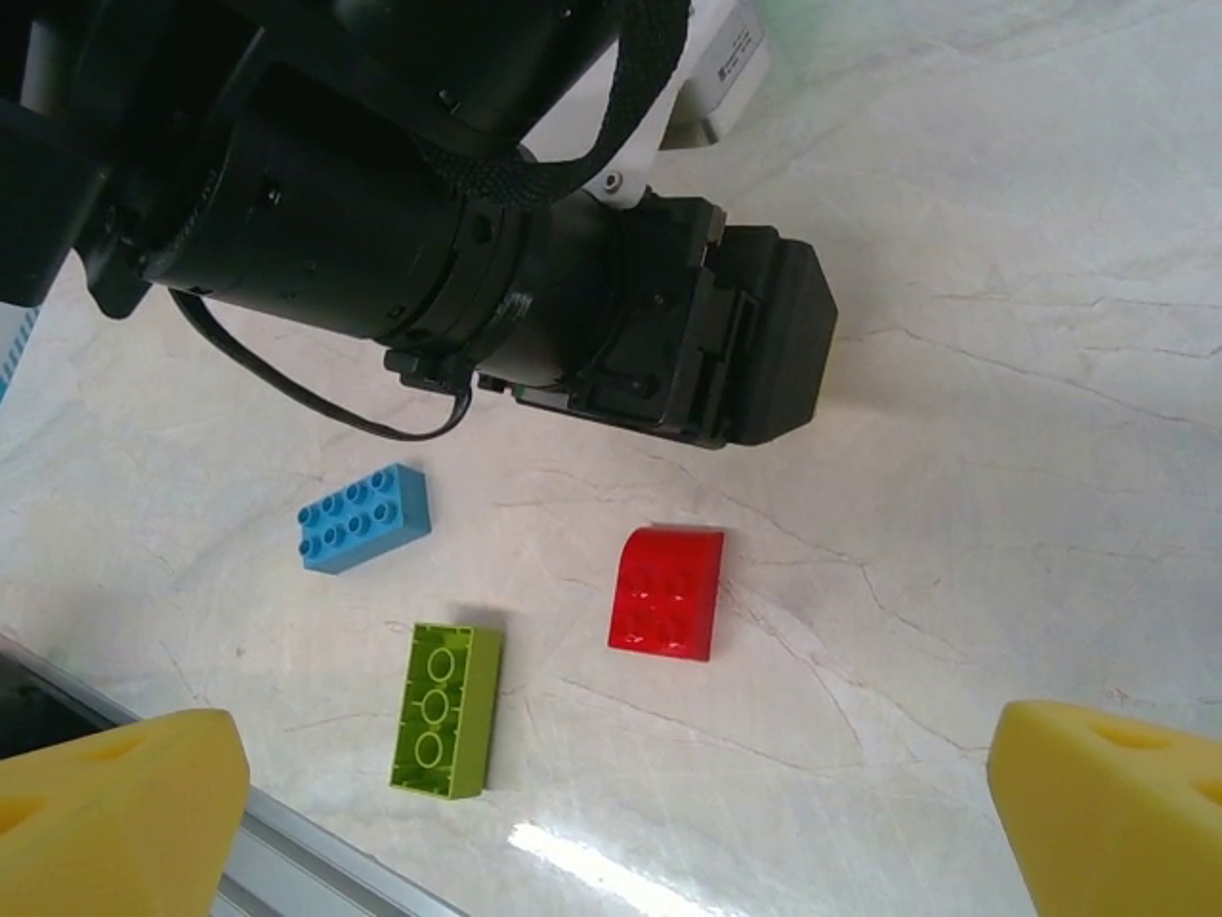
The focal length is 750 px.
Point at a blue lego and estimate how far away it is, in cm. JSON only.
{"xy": [371, 516], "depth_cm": 34.3}
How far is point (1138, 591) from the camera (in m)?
0.212
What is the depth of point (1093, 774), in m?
0.074
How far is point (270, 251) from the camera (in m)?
0.134
